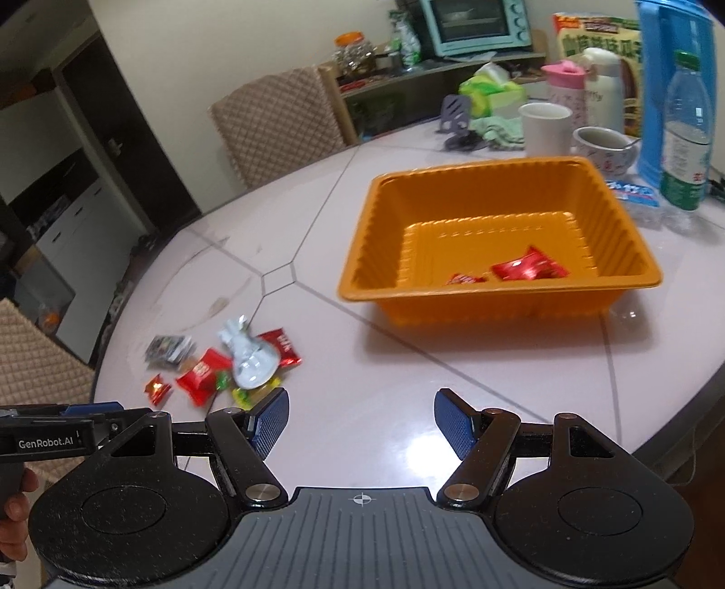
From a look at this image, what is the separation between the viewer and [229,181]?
1.422 meters

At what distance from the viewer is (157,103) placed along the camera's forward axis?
1.054 metres

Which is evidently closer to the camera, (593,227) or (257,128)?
(593,227)

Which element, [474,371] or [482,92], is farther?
[482,92]

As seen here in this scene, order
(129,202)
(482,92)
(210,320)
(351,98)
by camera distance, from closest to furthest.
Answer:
(210,320) → (482,92) → (351,98) → (129,202)

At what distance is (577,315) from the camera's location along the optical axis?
266 mm

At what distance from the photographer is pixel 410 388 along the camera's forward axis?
27.9 cm

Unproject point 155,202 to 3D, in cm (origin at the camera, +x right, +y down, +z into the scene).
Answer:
(-197.9, -105.7, 267.6)

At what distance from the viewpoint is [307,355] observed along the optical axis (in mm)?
337

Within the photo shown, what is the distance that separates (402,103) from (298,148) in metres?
0.556

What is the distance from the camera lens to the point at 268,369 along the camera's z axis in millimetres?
311

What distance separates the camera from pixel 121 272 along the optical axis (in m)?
2.300

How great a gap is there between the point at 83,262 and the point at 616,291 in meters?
2.822

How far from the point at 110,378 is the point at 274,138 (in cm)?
103.4

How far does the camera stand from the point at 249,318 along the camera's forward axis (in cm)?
40.3

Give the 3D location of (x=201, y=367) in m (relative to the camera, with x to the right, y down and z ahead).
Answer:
(-0.169, 0.057, 0.326)

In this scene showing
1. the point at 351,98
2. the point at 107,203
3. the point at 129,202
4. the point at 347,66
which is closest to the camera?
the point at 347,66

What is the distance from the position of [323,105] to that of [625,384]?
1.248 meters

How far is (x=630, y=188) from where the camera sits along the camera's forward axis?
307mm

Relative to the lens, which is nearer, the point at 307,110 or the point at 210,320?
the point at 210,320

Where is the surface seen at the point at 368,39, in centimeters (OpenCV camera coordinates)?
(2.3, -115.0, 108.1)

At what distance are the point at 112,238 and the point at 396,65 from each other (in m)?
2.613

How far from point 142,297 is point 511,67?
1500mm
